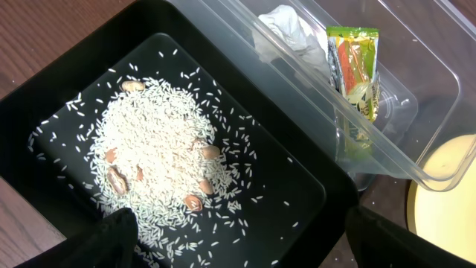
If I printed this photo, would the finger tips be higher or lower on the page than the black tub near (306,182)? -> The finger tips are lower in the photo.
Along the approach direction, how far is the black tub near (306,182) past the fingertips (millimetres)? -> 131 mm or so.
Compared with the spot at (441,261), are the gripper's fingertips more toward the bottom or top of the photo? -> The gripper's fingertips are nearer the top of the photo than the spot at (441,261).
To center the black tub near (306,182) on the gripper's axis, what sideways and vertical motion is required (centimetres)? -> To center the black tub near (306,182) on the tool axis, the gripper moves 6.9 cm right and 8.1 cm down.
